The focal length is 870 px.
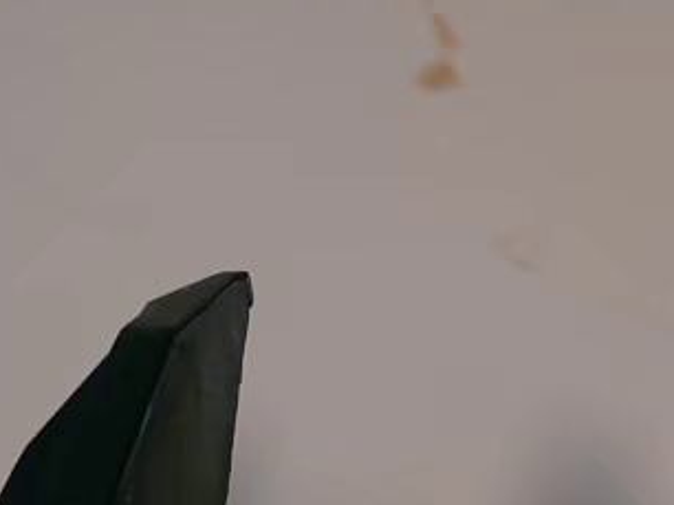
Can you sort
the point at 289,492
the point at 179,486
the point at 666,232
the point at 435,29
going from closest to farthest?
the point at 179,486, the point at 289,492, the point at 666,232, the point at 435,29

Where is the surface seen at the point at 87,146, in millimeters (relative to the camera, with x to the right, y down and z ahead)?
(-74, -32, 270)

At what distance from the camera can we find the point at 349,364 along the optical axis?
214 millimetres

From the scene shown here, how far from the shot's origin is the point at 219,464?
112 millimetres

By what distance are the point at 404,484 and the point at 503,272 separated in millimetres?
68

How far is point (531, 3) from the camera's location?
31.7 cm

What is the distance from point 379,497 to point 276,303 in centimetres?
6.0

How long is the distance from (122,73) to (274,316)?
11.4 cm

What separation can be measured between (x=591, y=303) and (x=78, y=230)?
0.140m

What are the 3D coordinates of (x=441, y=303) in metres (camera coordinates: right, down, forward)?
(0.028, 0.013, 0.226)

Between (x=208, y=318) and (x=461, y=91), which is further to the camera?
(x=461, y=91)

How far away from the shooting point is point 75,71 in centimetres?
29.4

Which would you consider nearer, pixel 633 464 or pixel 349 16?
pixel 633 464

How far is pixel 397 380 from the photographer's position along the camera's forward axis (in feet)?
0.691

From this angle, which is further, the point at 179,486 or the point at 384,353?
the point at 384,353

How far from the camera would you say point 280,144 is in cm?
26.8

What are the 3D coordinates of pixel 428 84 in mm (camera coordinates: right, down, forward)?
(30, -55, 286)

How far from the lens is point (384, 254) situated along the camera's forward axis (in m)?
0.238

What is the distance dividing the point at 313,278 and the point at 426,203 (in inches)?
1.65

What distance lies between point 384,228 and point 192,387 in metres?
0.143

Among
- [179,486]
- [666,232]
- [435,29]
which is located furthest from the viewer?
[435,29]

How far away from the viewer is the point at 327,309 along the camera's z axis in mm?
226

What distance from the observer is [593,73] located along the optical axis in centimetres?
28.8
